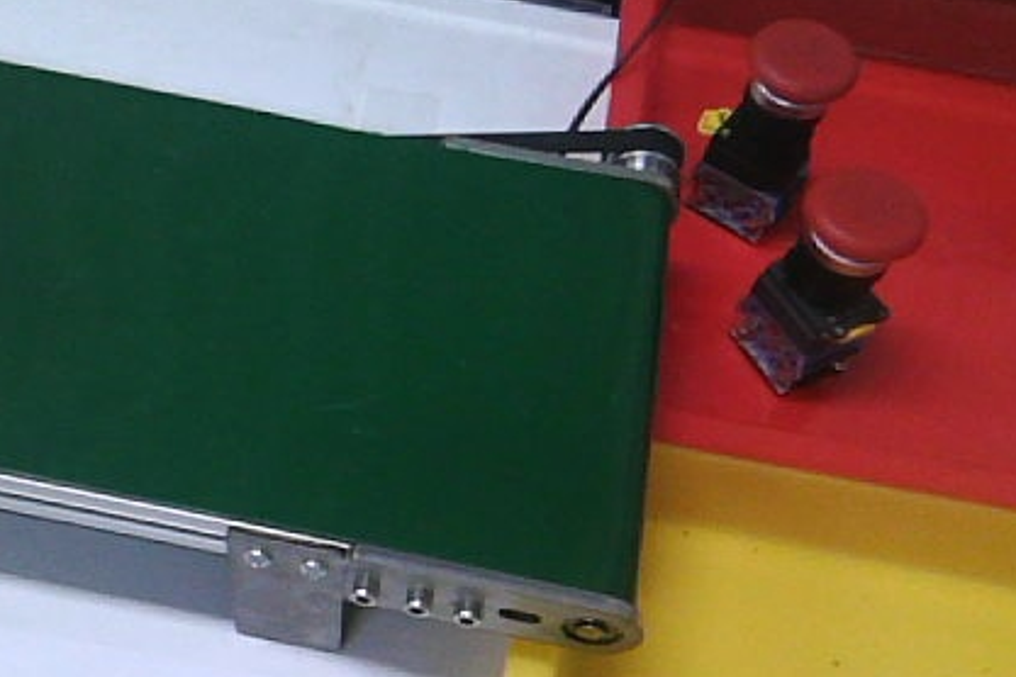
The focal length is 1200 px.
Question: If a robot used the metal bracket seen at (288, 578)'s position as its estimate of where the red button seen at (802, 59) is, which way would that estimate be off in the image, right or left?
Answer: left

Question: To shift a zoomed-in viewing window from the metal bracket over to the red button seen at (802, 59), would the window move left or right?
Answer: right

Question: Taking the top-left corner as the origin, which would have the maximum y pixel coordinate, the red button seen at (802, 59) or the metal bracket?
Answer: the metal bracket

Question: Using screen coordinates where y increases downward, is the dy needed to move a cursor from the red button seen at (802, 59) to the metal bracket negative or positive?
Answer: positive

